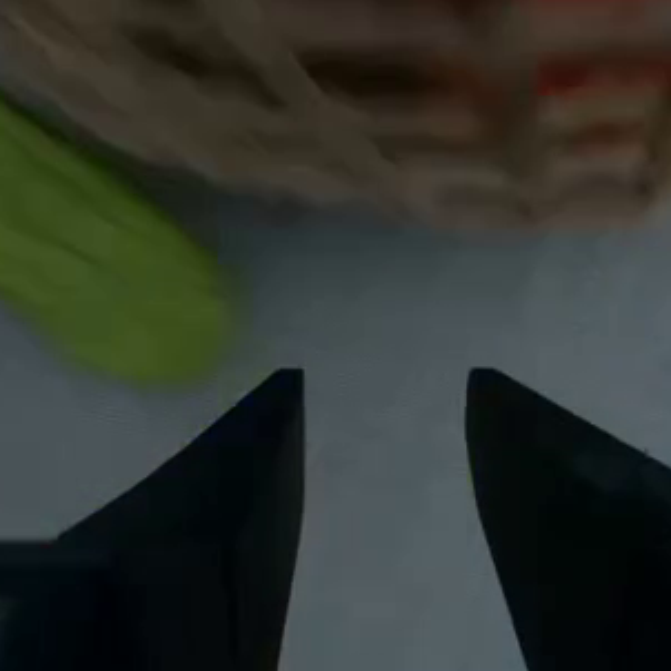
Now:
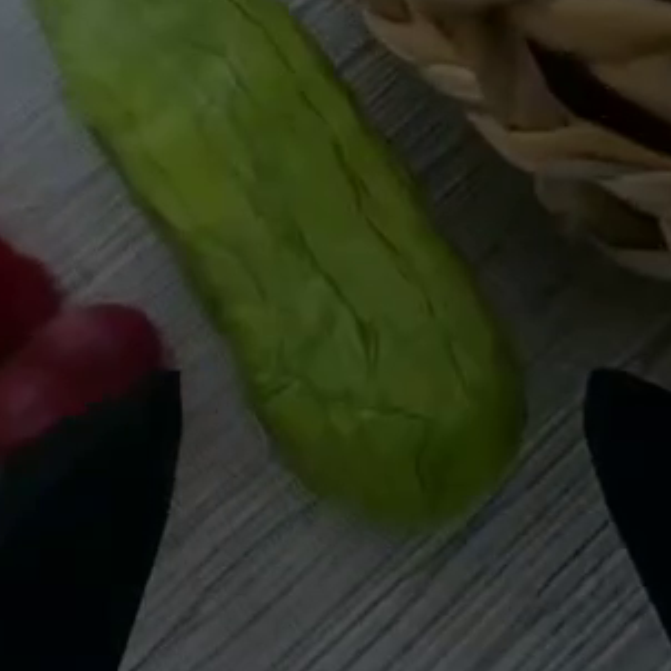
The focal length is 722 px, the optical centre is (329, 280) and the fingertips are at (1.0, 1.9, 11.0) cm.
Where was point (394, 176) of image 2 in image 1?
[87, 164]
